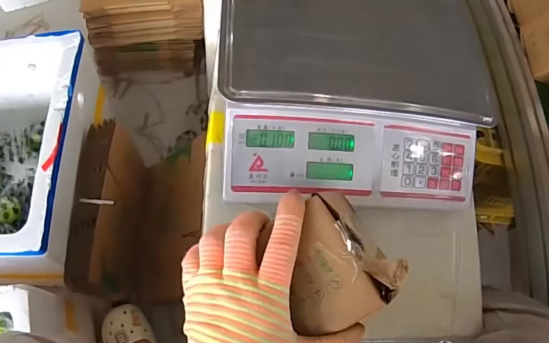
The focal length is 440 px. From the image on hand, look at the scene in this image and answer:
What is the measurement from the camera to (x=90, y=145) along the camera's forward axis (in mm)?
667

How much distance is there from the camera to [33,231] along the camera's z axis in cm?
50.7

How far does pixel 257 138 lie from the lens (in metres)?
0.50

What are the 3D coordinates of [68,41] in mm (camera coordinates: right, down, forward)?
(-324, -224, 633)

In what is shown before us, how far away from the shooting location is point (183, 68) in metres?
0.99

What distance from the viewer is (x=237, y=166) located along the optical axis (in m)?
0.50

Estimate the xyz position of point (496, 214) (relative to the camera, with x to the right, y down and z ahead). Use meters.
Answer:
(0.522, 0.080, 0.935)

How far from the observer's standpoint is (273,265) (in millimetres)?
289

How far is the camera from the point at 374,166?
0.52m

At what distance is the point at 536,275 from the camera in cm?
53.3

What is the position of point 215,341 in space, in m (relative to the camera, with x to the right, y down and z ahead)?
(-0.039, 0.112, 0.273)

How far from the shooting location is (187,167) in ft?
2.48
